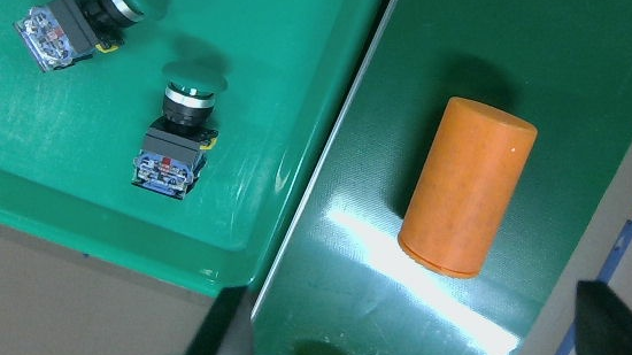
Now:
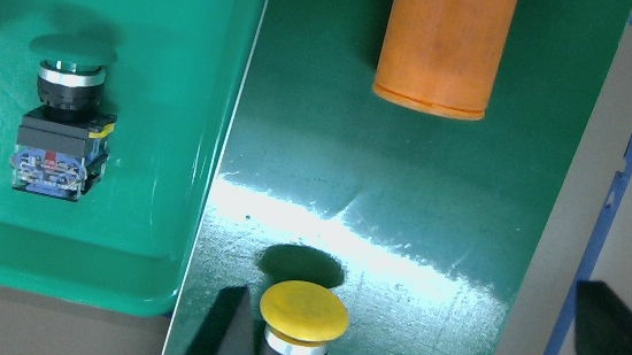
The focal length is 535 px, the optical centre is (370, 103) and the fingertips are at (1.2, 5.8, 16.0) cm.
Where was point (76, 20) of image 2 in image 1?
[195, 49]
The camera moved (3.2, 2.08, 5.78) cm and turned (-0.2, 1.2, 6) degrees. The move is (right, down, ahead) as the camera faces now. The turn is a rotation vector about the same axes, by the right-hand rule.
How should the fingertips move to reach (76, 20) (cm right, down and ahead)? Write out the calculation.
Same point in image 1: (195, 49)
Lens distortion: small
Corrected for the turn = (195, 49) rotated by (0.2, -1.2, -6) degrees = (178, 66)
Parallax in x = 178 - 76 = 102 px
Pixels from centre = 178 - 370 = -192 px
Depth = (focal length * move right - pixels from centre * move ahead) / parallax = (535 * 3.2 - (-192) * 5.78) / 102 = (1712 - (-1109.76)) / 102 = 2821.76 / 102 = 27.7 cm
Right of the camera = (x - centre x) * depth / focal length = (76 - 370) * 27.7 / 535 = -15.2 cm
Down from the camera = (y - centre y) * depth / focal length = (20 - 103) * 27.7 / 535 = -4.3 cm
From the fingertips = (right, down, depth) - fingertips = (-15.2, -4.3, 27.7) - (1.2, 5.8, 16.0) = (-16.4, -10.1, 11.7) cm
If I closed now, would that point be between the fingertips? no
